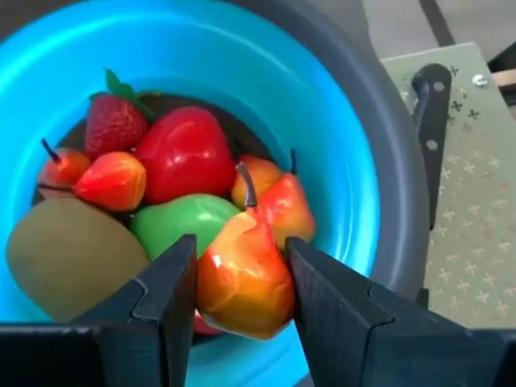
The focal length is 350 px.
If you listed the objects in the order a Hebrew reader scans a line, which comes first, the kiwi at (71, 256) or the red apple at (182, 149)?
the red apple
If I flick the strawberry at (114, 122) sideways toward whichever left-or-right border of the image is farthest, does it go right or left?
right
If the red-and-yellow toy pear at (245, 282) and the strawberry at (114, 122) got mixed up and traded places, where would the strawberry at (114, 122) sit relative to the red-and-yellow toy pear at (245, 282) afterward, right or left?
right
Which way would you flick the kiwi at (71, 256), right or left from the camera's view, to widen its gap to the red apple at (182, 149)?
left
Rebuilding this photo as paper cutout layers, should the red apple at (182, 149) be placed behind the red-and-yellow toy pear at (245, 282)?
yes
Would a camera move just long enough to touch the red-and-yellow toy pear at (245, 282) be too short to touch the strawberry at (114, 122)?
yes
